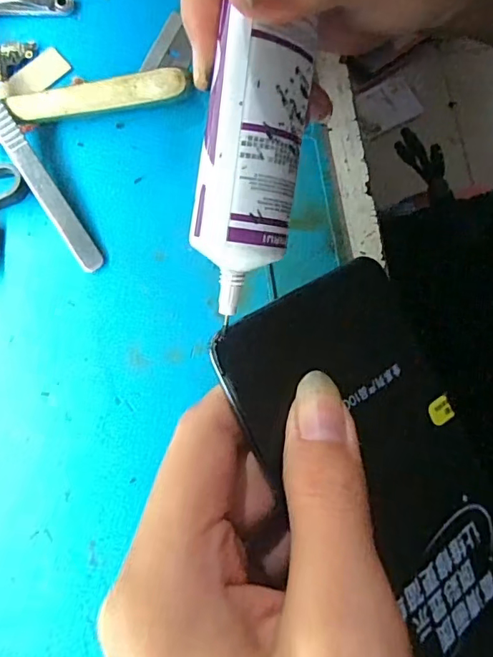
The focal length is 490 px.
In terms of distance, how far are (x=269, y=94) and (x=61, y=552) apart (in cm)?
17.2

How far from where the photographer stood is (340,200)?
20.1 centimetres

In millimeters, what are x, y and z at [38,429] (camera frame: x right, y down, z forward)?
(-79, 34, 191)

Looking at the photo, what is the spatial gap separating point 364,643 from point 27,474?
0.13m

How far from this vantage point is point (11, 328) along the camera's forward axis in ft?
0.63

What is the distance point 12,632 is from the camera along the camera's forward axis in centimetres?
18.8

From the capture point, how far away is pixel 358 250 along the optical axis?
0.20 metres

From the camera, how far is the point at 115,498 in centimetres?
19.1

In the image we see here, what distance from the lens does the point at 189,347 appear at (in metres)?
0.20

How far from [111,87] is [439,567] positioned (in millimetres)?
211

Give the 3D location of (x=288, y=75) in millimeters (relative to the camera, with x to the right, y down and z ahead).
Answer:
(11, -72, 126)

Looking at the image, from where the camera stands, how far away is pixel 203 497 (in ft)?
0.44

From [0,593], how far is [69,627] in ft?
0.09

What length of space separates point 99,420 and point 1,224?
0.09 metres

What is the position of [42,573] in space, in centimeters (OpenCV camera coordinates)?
(-7.3, 8.3, 18.9)

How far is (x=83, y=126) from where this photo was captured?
0.20 m

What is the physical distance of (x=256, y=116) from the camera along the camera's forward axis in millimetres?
124

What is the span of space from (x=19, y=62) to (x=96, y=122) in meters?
0.05
